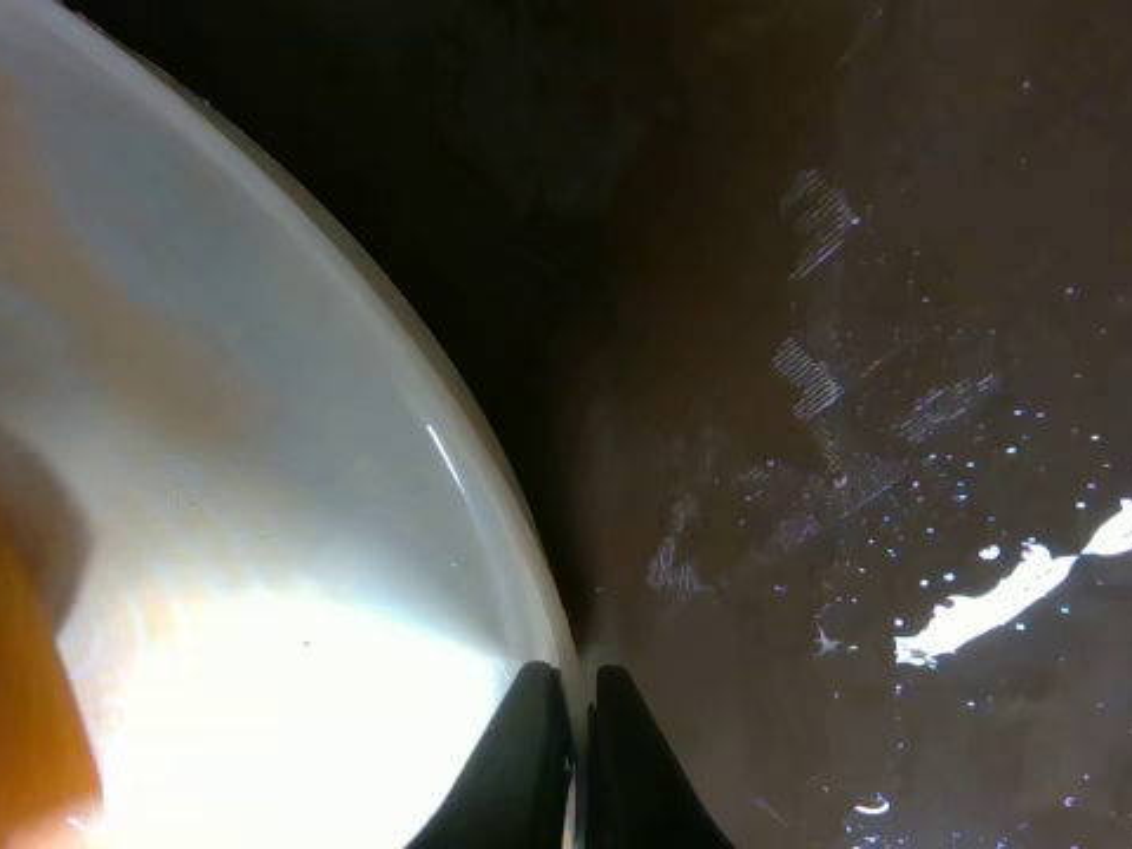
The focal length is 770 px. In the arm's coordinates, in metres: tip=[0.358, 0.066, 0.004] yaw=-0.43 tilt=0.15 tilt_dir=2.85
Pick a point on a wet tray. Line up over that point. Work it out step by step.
Wet tray: at (958, 354)
Spot straight below the gripper: (584, 638)
Offset right in the image: about 0.040 m
Offset up in the image: about 0.044 m
Image right, in the arm's axes = (cos(yaw), sin(yaw)) = (cos(-0.43), sin(-0.43)) = (0.909, -0.417)
Image up, in the arm's axes = (-sin(yaw), cos(yaw)) = (0.417, 0.909)
Move = offset right * image right + offset up * image up = 0.040 * (0.909, -0.417) + 0.044 * (0.417, 0.909) = (0.055, 0.023) m
Goal = tip + move = (0.358, 0.066) + (0.055, 0.023) = (0.413, 0.089) m
Length of the move = sqrt(0.055^2 + 0.023^2) = 0.060 m
Lined up already (within 0.02 m)? 0.060 >= 0.02, so no
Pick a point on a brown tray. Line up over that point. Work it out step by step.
Brown tray: at (1052, 567)
Spot straight below the gripper: (584, 638)
Offset right in the image: about 0.055 m
Offset up in the image: about 0.019 m
Image right, in the arm's axes = (cos(yaw), sin(yaw)) = (cos(-0.43), sin(-0.43)) = (0.909, -0.417)
Image up, in the arm's axes = (-sin(yaw), cos(yaw)) = (0.417, 0.909)
Move = offset right * image right + offset up * image up = 0.055 * (0.909, -0.417) + 0.019 * (0.417, 0.909) = (0.058, -0.006) m
Goal = tip + move = (0.358, 0.066) + (0.058, -0.006) = (0.416, 0.060) m
Length of the move = sqrt(0.058^2 + (-0.006)^2) = 0.058 m
Lined up already (within 0.02 m)? 0.058 >= 0.02, so no
